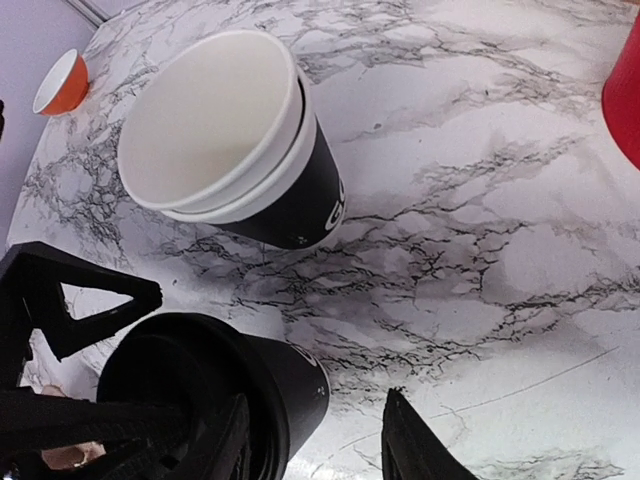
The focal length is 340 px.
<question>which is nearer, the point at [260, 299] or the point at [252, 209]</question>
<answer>the point at [252, 209]</answer>
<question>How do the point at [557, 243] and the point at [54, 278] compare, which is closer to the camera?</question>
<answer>the point at [54, 278]</answer>
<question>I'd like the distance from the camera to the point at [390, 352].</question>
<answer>19.7 centimeters</answer>
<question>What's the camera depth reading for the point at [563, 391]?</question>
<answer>15.2 centimeters</answer>
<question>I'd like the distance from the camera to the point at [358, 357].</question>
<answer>20.2 centimeters</answer>
